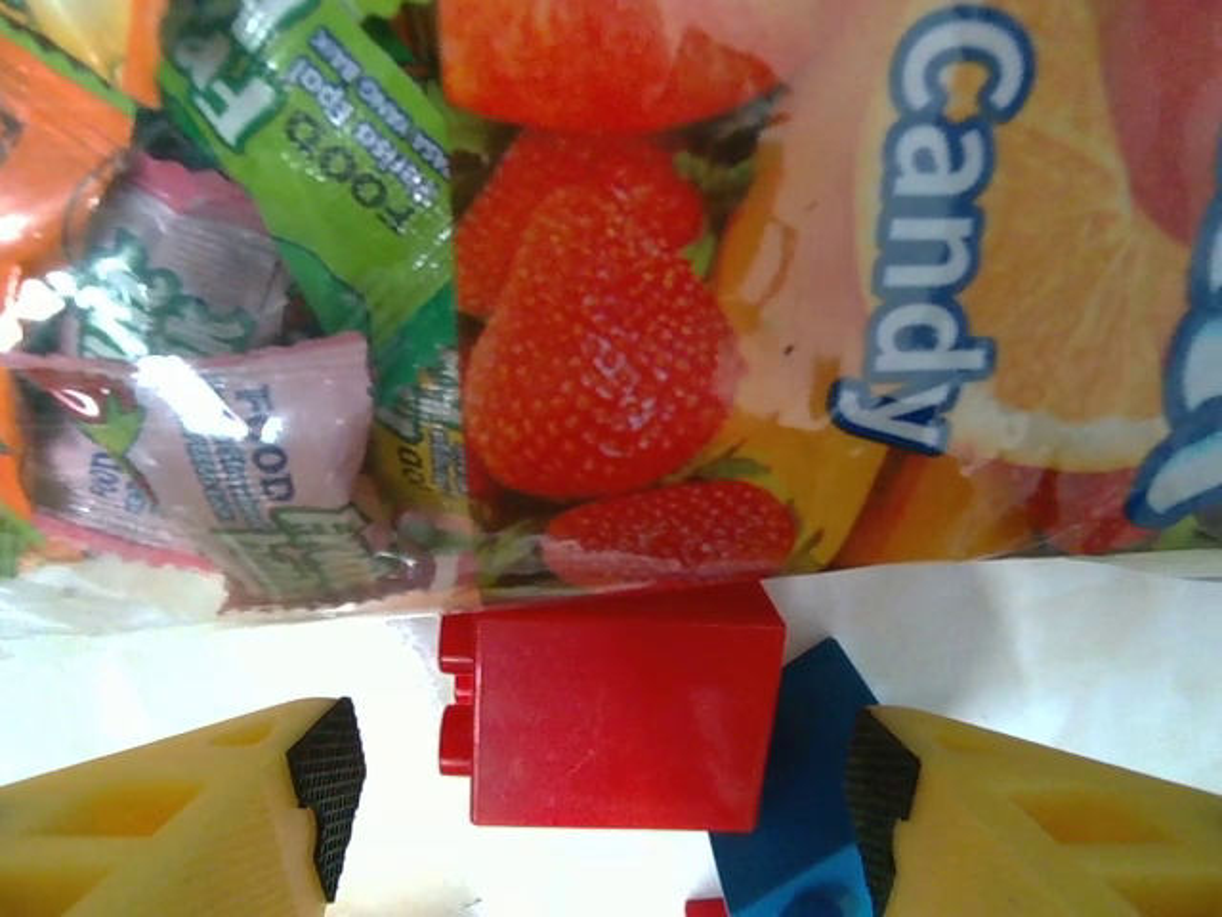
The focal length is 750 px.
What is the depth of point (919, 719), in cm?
8.5
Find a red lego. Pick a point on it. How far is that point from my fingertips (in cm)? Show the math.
Where the fingertips would meet: pixel (604, 739), depth ≈ 9.4 cm
Red lego: pixel (608, 711), depth ≈ 9.4 cm
Ahead = object depth - fingertip depth = 9.4 - 9.4 = 0.0 cm
Right of the fingertips ≈ 0.0 cm
Down from the fingertips ≈ -0.3 cm
Straight-line distance = sqrt(ahead^2 + right^2 + down^2) = sqrt(0.0^2 + 0.0^2 + (-0.3)^2) = 0.3 cm
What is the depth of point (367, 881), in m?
0.14
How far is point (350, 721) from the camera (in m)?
0.09
